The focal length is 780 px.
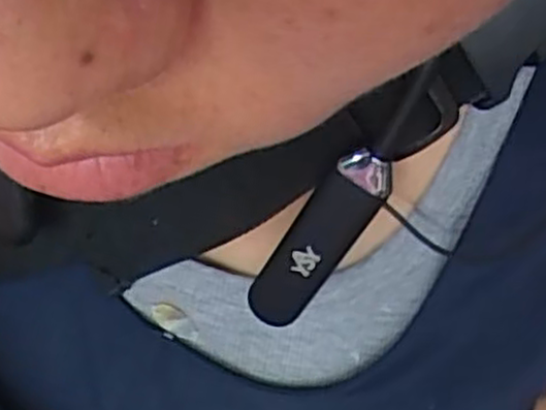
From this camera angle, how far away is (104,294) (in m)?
0.276

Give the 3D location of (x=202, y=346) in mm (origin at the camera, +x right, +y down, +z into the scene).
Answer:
(-25, 51, 280)

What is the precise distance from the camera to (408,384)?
0.841 ft

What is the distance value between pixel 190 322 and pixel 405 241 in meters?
0.084

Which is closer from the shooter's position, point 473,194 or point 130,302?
point 473,194

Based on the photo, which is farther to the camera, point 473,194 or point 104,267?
point 104,267

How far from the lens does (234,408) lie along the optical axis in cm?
27.9

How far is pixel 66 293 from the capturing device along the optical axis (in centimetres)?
28.3

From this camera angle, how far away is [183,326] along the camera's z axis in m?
0.279

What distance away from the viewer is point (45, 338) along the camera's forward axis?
0.299 m

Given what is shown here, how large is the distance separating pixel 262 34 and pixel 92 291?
0.667 feet

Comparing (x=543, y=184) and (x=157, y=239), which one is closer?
(x=543, y=184)

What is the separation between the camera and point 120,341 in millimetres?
284

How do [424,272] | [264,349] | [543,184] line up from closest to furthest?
[543,184] < [424,272] < [264,349]

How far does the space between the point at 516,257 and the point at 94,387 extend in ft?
0.538

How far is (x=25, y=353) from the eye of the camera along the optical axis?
310 mm

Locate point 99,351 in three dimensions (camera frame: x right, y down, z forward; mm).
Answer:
(-65, 55, 289)

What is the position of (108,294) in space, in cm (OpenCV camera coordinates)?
(-5.9, 3.2, 27.6)

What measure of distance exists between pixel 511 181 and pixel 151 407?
153mm

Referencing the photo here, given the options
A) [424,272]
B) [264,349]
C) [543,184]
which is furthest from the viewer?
[264,349]

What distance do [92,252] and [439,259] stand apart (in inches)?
4.59

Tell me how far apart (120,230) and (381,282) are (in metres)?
0.088

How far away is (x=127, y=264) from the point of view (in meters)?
0.268
